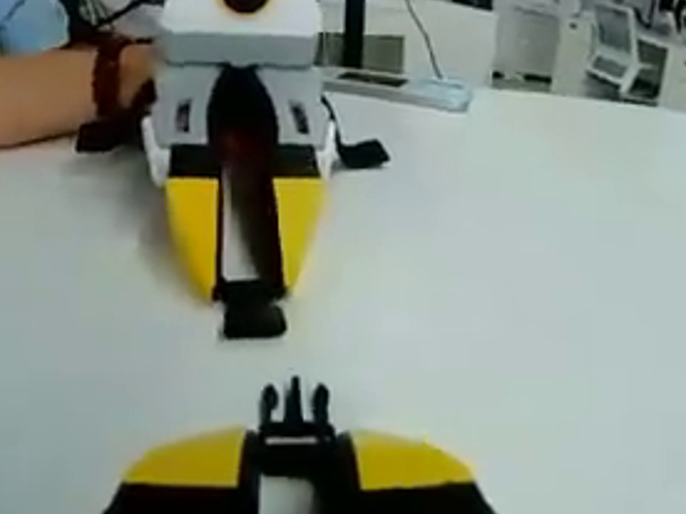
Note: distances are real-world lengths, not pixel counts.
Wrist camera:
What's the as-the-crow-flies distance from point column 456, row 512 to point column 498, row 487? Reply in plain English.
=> About 5.4 cm.
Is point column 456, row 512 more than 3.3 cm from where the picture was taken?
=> yes
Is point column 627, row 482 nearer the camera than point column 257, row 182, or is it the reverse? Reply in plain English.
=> Point column 627, row 482 is closer.
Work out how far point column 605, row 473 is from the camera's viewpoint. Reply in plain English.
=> Depth: 12.6 cm.
